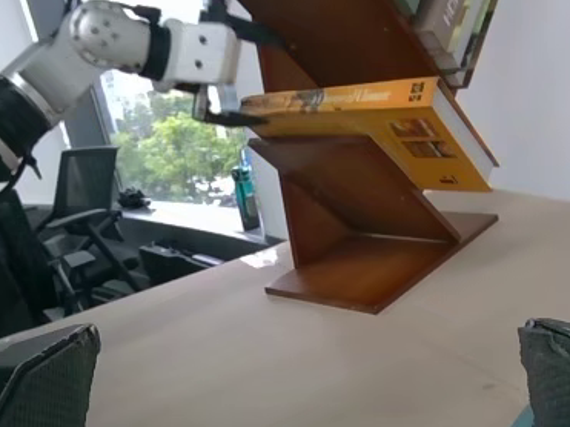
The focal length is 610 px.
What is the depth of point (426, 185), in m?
0.613
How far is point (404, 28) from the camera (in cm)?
58.8
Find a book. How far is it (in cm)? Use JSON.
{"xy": [409, 117], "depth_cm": 50.8}
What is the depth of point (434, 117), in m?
0.495
